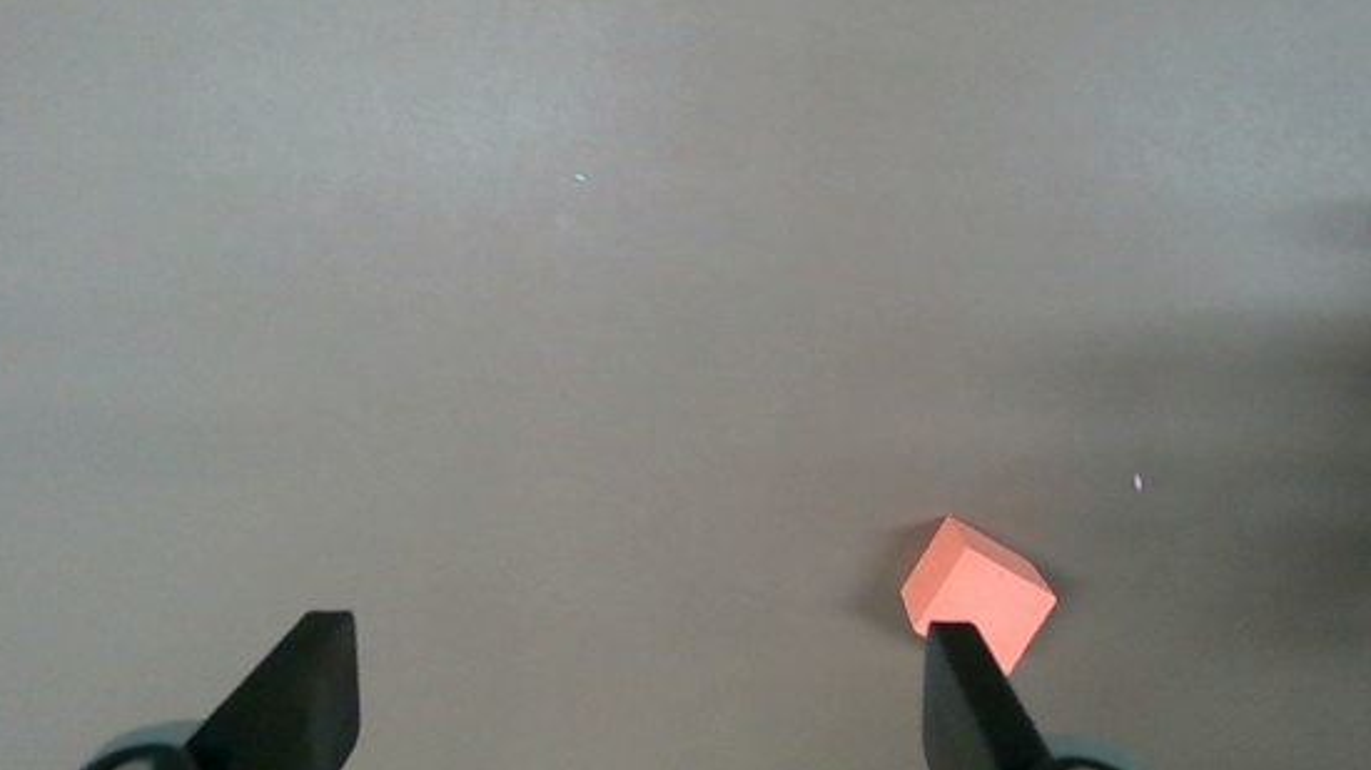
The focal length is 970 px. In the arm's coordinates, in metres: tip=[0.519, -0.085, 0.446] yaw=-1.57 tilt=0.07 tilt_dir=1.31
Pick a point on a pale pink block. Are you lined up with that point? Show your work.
Pale pink block: pixel (970, 579)
Where the gripper would land: (734, 352)
Error right in the picture ≈ 0.137 m
Error up in the picture ≈ -0.128 m
Picture right, in the arm's axes = (cos(yaw), sin(yaw)) = (cos(-1.57), sin(-1.57)) = (0.001, -1.000)
Picture up, in the arm's axes = (-sin(yaw), cos(yaw)) = (1.000, 0.001)
Move = error right * picture right + error up * picture up = 0.137 * (0.001, -1.000) + (-0.128) * (1.000, 0.001) = (-0.128, -0.137) m
Goal = tip + move = (0.519, -0.085) + (-0.128, -0.137) = (0.391, -0.222) m
Length of the move = sqrt((-0.128)^2 + (-0.137)^2) = 0.187 m
Lined up (within 0.02 m)? 0.187 >= 0.02, so no
